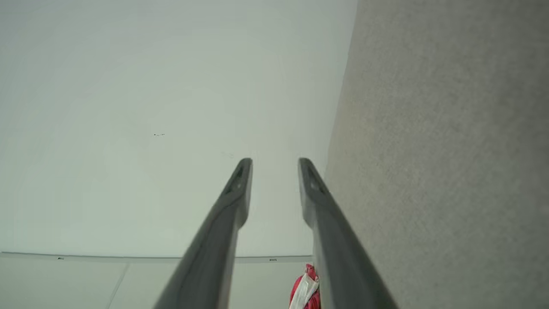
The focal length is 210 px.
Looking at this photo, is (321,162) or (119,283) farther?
(119,283)

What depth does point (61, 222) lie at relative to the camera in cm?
94.8

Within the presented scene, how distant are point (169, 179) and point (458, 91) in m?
0.842

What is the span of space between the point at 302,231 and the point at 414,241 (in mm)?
870

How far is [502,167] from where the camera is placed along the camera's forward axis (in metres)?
0.109

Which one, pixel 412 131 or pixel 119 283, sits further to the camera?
pixel 119 283

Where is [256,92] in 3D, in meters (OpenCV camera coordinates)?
(-0.047, -0.165, 0.579)

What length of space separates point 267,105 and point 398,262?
1.610 feet

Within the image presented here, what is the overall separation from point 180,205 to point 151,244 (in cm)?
40.7

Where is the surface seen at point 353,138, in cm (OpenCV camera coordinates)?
(11.6, -2.0, 30.0)

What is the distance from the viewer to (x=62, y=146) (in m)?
0.684

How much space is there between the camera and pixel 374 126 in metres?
0.240

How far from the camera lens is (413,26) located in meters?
0.172

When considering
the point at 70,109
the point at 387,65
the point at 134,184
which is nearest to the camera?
the point at 387,65

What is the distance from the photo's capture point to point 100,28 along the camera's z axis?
0.480 meters

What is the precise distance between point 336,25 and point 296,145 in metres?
0.352

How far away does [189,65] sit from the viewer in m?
0.536

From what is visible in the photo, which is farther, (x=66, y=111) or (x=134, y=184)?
(x=134, y=184)

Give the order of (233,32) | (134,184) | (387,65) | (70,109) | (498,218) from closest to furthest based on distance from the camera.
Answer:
(498,218) < (387,65) < (233,32) < (70,109) < (134,184)

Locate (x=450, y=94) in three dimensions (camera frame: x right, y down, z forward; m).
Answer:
(0.122, -0.040, 0.139)

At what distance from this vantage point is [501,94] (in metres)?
0.107

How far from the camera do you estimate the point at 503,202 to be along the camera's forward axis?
0.109 metres

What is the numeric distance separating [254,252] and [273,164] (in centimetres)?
63.8
